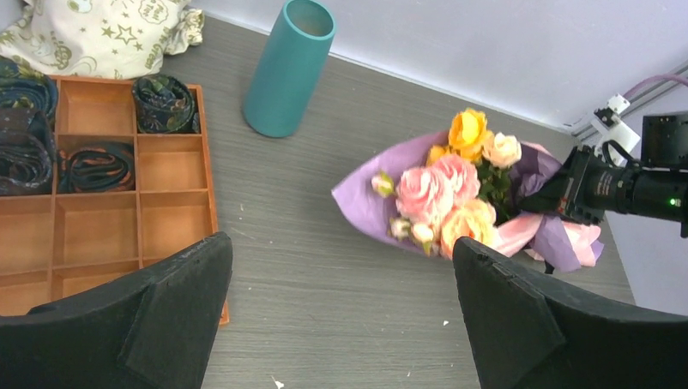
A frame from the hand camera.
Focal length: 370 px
[request] Say how far the surface at (451, 216) is from the surface at (244, 363). Use a full sentence.
[reply] Going straight from the surface at (451, 216) to the surface at (244, 363) covers 12.3 in.
[request] Length of the straight line joining the surface at (512, 237) and the surface at (86, 235)? Use a full sentence.
[reply] The actual distance between the surface at (512, 237) and the surface at (86, 235) is close to 21.7 in.
[request] Order the surface at (86, 235) and the surface at (349, 84) by distance to the camera: which is closest? Use a full sentence.
[reply] For the surface at (86, 235) versus the surface at (349, 84), closer to the camera is the surface at (86, 235).
[request] What depth does the camera see the surface at (244, 363) at? Use a full sentence.
[reply] Relative to the camera, the surface at (244, 363) sits at a depth of 18.2 in.
[request] What depth does the camera see the surface at (451, 216) at? Tell me briefly.
[reply] The surface at (451, 216) is at a depth of 16.5 in.
[request] what is distance of the surface at (304, 50) to the camera
Tell me briefly.
[reply] The depth of the surface at (304, 50) is 18.1 in.
[request] What is the depth value of the surface at (33, 176)? Use a full sentence.
[reply] In camera coordinates, the surface at (33, 176) has a depth of 16.0 in.
[request] The surface at (512, 237): less than 50 in from camera? Yes or no?
[reply] Yes.
